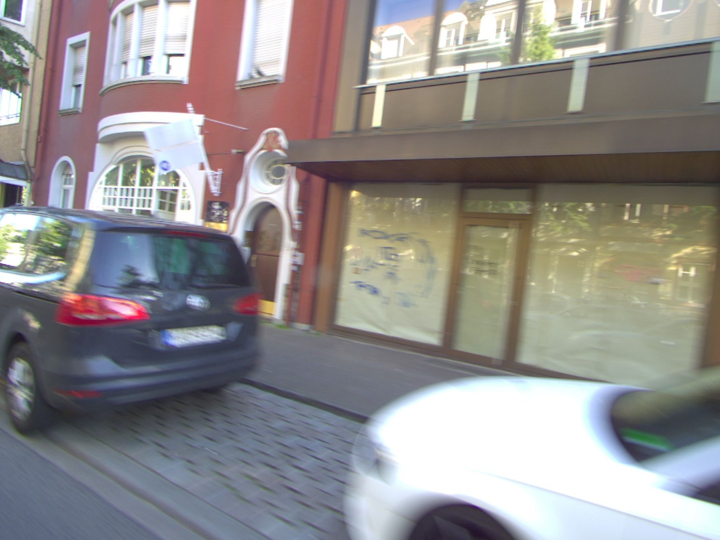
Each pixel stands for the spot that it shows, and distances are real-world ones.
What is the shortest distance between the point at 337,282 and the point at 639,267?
4.83 meters

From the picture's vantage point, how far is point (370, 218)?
26.3 feet

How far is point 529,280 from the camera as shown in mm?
6461

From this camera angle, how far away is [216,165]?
1025 cm

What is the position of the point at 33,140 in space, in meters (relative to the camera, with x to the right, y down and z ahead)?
(-10.94, -4.19, 15.37)

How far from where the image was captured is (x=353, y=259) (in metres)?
8.18

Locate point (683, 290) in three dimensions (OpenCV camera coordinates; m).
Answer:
(4.08, 0.24, 5.47)

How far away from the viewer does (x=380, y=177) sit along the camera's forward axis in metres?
7.59

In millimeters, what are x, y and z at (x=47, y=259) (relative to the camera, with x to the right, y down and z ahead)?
(-2319, -73, 3376)

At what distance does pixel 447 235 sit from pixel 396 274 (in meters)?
1.11

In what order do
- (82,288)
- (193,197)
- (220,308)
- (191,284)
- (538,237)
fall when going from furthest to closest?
(193,197)
(538,237)
(220,308)
(191,284)
(82,288)

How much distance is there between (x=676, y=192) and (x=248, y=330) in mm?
5479

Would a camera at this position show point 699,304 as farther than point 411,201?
No

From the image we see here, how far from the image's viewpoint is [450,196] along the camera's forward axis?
7.25 meters

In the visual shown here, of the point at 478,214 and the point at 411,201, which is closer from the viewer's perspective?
the point at 478,214

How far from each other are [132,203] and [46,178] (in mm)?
3155

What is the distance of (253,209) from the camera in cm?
962

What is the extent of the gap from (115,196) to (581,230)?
1174 cm

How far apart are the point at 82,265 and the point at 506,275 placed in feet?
17.9

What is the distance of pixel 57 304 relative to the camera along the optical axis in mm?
3131

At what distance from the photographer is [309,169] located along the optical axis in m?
7.71

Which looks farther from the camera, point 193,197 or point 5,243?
point 193,197

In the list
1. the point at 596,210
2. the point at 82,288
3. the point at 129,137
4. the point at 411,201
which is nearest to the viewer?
the point at 82,288
